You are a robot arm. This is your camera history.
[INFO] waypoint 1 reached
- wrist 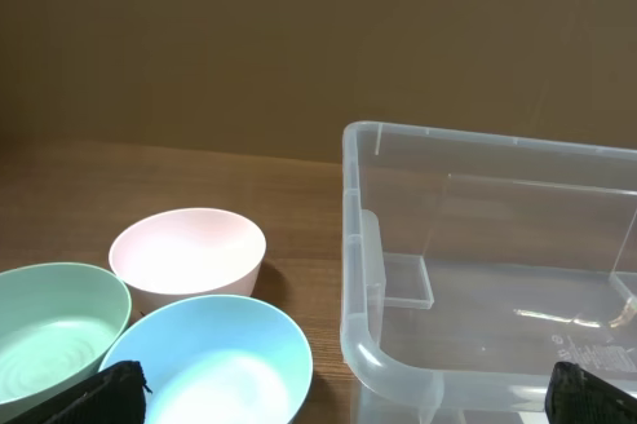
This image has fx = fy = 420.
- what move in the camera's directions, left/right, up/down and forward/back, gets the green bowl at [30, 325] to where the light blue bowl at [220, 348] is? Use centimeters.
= 13.7 to the right, 1.6 down and 0.0 back
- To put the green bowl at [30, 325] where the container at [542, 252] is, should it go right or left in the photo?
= right
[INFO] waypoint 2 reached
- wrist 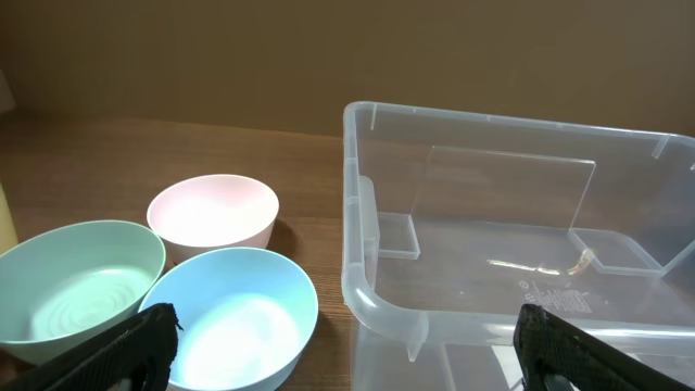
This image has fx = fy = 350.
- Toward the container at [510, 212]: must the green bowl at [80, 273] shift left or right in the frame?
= right
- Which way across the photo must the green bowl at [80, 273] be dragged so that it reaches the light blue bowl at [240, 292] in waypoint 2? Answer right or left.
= right
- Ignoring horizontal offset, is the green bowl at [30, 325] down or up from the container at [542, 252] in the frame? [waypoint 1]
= down
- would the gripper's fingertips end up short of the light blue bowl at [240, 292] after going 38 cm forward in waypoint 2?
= No.
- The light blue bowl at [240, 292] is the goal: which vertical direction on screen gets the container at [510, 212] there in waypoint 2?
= down
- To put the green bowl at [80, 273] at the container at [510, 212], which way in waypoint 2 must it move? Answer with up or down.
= up
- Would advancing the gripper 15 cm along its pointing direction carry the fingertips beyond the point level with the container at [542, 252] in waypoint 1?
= No.
